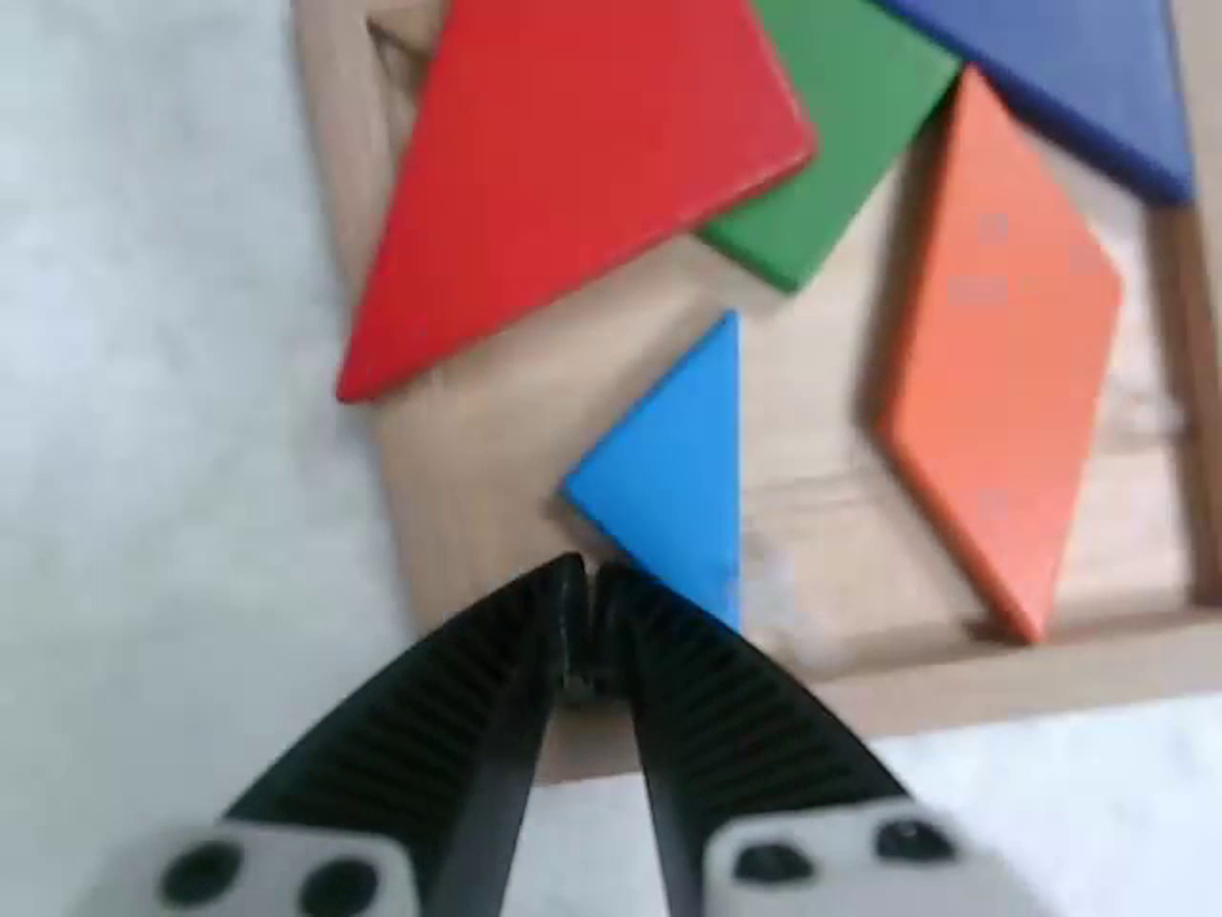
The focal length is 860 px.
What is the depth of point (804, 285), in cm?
11.7
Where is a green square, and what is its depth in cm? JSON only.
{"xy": [867, 75], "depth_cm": 11.4}
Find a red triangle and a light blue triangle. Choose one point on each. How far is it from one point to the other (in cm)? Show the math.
Red triangle: pixel (583, 132), depth ≈ 11.0 cm
Light blue triangle: pixel (655, 486), depth ≈ 12.3 cm
Offset in the image plane ≈ 4.7 cm
Depth offset = 12.3 - 11.0 = 1.3 cm
Straight-line distance = √(offset in the image plane² + depth offset²) = √(4.7² + 1.3²) = 4.9 cm
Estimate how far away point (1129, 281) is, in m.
0.122
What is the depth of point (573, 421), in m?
0.131
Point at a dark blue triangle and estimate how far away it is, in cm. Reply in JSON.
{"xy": [1089, 67], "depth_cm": 11.3}
